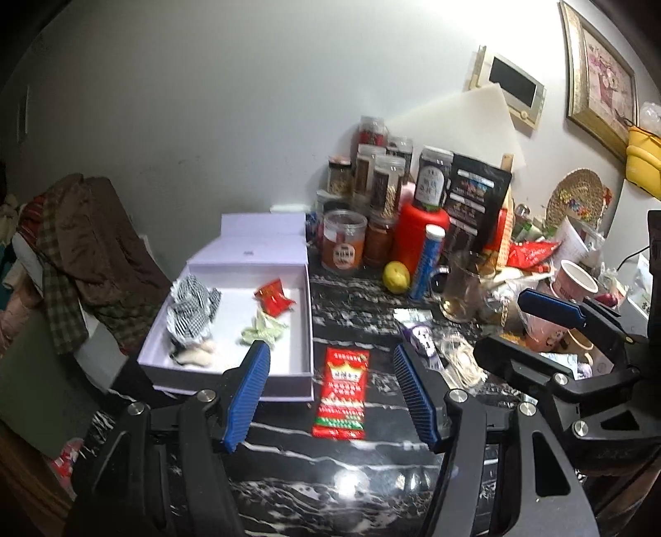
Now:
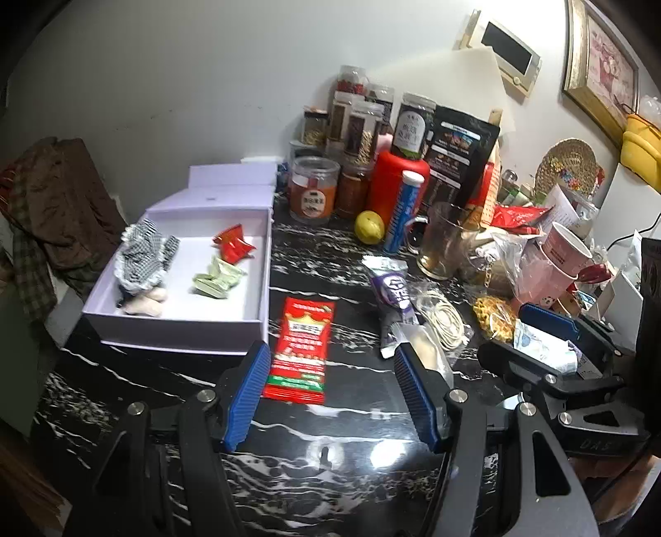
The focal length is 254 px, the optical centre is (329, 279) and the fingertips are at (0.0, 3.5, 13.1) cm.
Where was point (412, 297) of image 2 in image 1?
[437, 342]
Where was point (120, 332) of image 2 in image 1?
[173, 381]
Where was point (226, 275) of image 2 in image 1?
[271, 329]
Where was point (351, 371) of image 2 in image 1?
[386, 411]
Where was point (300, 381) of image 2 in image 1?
[343, 421]
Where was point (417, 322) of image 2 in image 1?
[441, 366]
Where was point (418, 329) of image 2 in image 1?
[442, 373]
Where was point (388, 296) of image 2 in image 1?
[416, 345]
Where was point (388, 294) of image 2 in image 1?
[416, 343]
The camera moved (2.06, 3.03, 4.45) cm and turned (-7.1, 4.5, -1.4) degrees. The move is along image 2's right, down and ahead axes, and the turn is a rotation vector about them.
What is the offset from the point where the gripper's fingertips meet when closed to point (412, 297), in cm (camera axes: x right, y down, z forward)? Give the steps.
Same point in image 1: (437, 342)
Lens distortion: too large to triangulate
Estimated depth ~ 34.0 cm
Right of the camera ~ 11.6 cm
Down from the camera ~ 2.4 cm
From the fingertips = (right, down, depth) - fingertips = (11.6, 2.4, 34.0) - (0.0, 3.5, 13.1) = (11.6, -1.1, 20.9) cm
Between the fingers? no
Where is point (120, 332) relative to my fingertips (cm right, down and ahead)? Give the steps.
Same point in image 1: (173, 381)
Lens distortion: too large to triangulate
Estimated depth ~ 20.9 cm
Right of the camera ~ -23.6 cm
Down from the camera ~ 6.0 cm
From the fingertips = (right, down, depth) - fingertips = (-23.6, 6.0, 20.9) - (0.0, 3.5, 13.1) = (-23.6, 2.5, 7.8) cm
Between the fingers? no
